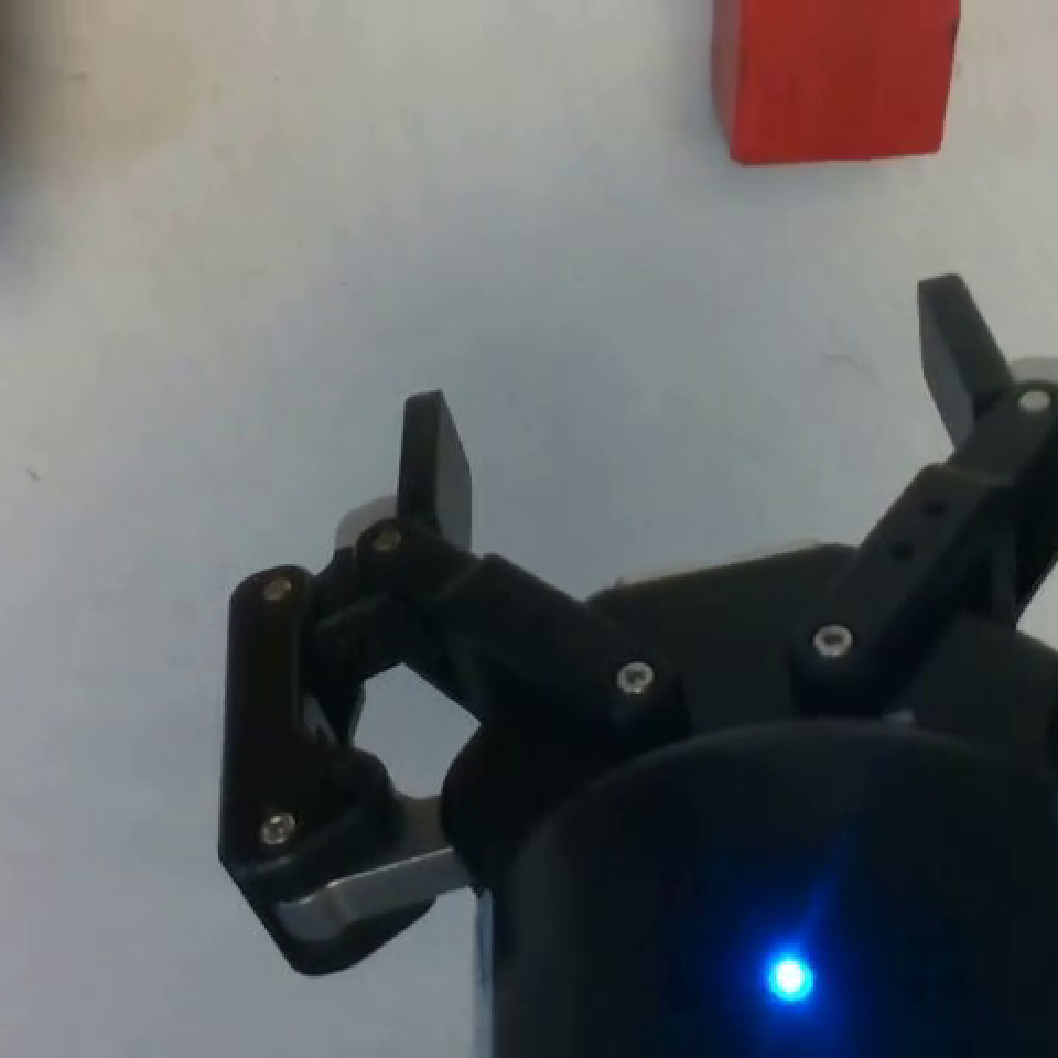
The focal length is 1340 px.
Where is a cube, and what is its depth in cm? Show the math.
Location: (836, 78)
Edges: (713, 82), (951, 82)
Apparent span = 951 - 713 = 238 px
Actual span: about 5.7 cm
Depth = focal length * actual span / apparent span = 1340 * 5.7 / 238 = 32.1 cm
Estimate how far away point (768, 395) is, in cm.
41.9
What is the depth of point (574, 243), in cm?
38.5
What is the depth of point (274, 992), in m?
0.626
